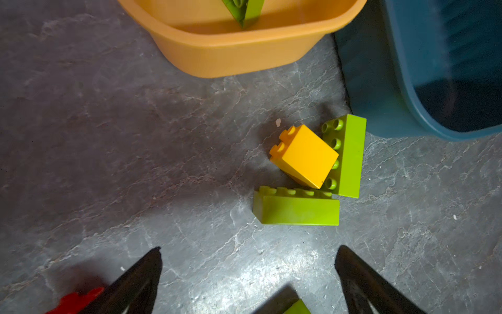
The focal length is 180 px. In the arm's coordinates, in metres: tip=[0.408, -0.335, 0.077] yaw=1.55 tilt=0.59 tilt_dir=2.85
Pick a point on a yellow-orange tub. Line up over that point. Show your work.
Yellow-orange tub: at (201, 39)
Going straight down, the gripper lands at: (234, 225)
Gap right in the image ≈ -0.025 m
Gap up in the image ≈ 0.106 m
Image right, in the arm's axes = (cos(yaw), sin(yaw)) = (cos(1.55), sin(1.55)) = (0.021, 1.000)
Image up, in the arm's axes = (-sin(yaw), cos(yaw)) = (-1.000, 0.021)
Move = gap right × image right + gap up × image up = -0.025 × (0.021, 1.000) + 0.106 × (-1.000, 0.021) = (-0.107, -0.023) m
Target = tip + move = (0.408, -0.335) + (-0.107, -0.023) = (0.301, -0.358) m
Length of the move = √((-0.107)² + (-0.023)²) = 0.109 m
Lined up before moving (within 0.02 m)? 0.109 ≥ 0.02, so no
